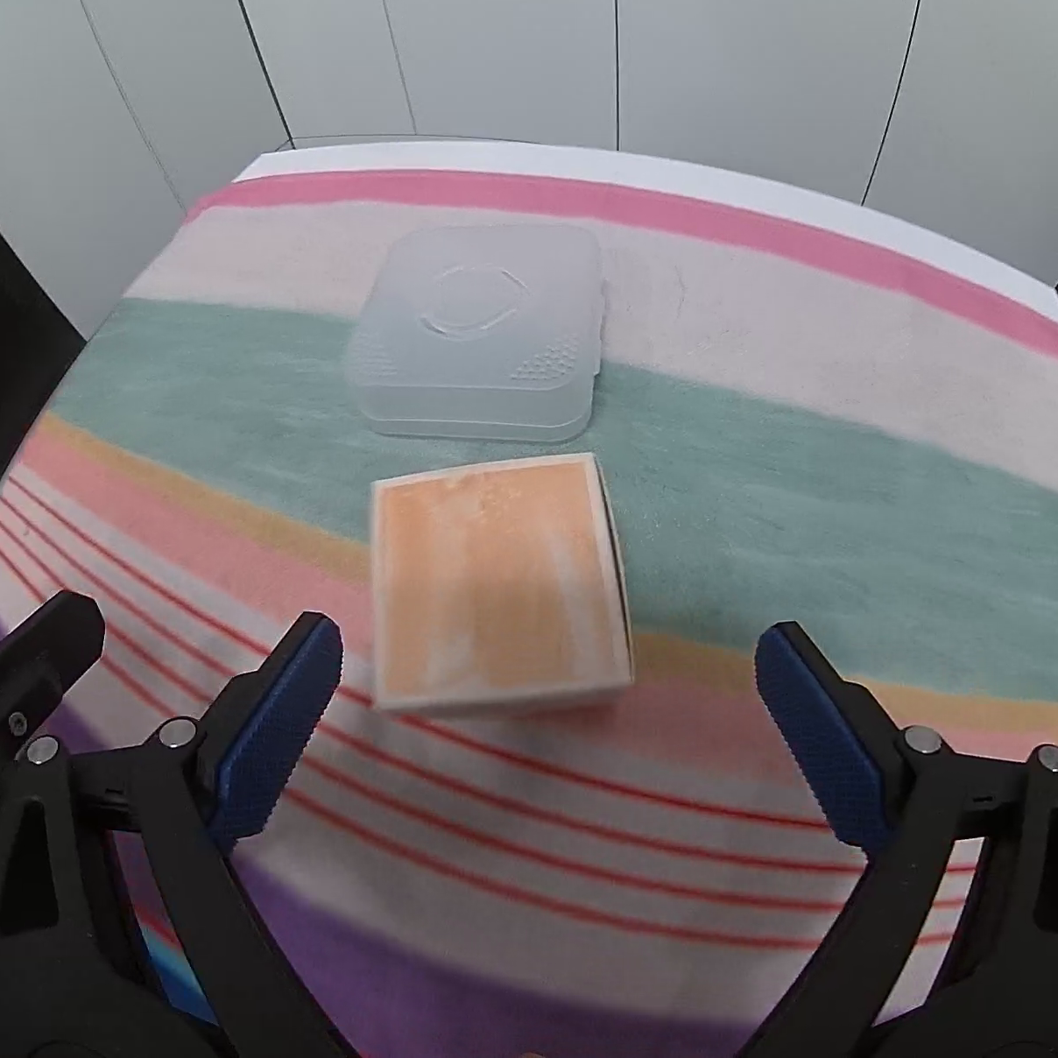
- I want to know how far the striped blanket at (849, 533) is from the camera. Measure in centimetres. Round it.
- 15 cm.
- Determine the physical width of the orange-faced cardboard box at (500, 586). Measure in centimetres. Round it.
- 5 cm.
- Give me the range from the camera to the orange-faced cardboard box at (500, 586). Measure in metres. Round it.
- 0.10 m.
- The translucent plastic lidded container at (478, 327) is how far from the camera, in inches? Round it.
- 6 in.
